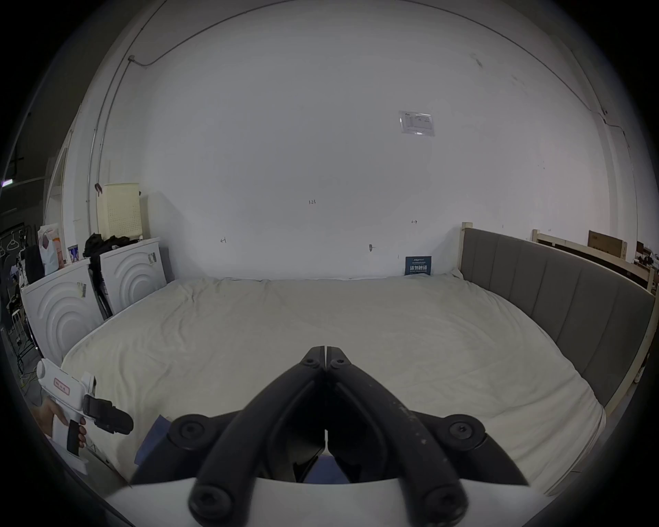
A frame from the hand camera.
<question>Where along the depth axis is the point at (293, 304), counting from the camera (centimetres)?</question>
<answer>Around 83.5 centimetres.</answer>
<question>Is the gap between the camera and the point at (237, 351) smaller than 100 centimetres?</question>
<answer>Yes</answer>
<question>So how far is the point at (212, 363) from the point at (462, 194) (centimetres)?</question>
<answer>Approximately 152.2 centimetres.</answer>
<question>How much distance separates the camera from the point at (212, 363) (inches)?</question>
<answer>Close to 17.9 inches.</answer>
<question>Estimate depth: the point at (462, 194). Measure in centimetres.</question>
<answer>Roughly 102.3 centimetres from the viewpoint.</answer>
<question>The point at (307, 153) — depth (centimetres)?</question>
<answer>I'd say 103.8 centimetres.</answer>
